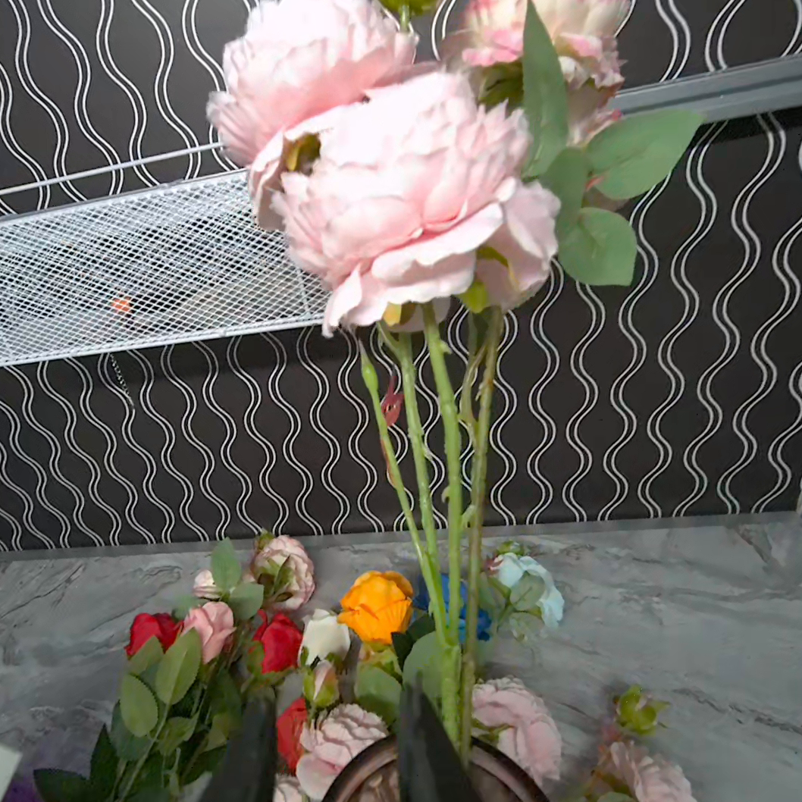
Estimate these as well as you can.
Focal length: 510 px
If we cropped this photo down to only its right half, would the red bloom at (280, 634) still be in it? -> No
If the pink bloom at (507, 706) slid into the red bloom at (280, 634), which way would the red bloom at (280, 634) get knocked from the camera's view, left or right? -> Left
